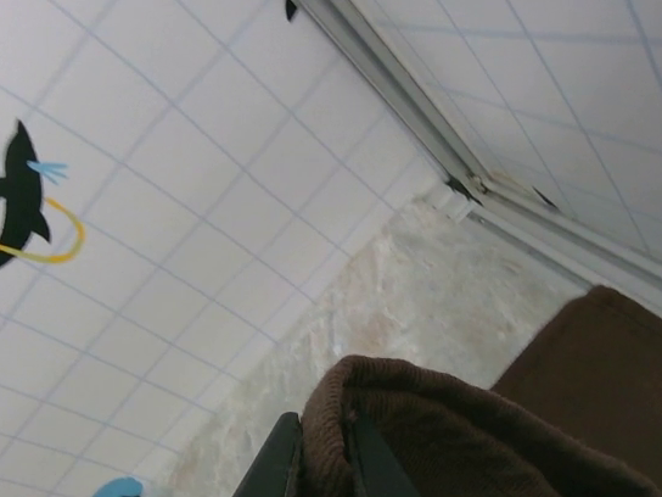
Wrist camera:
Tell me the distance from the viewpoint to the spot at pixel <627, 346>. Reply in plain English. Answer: The spot at pixel <627, 346> sits 33.3 centimeters from the camera.
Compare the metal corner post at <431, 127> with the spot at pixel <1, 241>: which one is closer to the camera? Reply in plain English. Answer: Of the metal corner post at <431, 127> and the spot at pixel <1, 241>, the camera is closer to the spot at pixel <1, 241>.
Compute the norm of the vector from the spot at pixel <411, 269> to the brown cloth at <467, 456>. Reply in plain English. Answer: Taking depth into account, the spot at pixel <411, 269> and the brown cloth at <467, 456> are 39.1 centimeters apart.
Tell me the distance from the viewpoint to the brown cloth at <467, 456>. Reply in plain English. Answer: Looking through the camera, the brown cloth at <467, 456> is about 13.7 centimeters away.
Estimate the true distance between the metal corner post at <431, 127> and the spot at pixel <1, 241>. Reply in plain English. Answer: From the metal corner post at <431, 127> to the spot at pixel <1, 241> it is 45.2 centimeters.
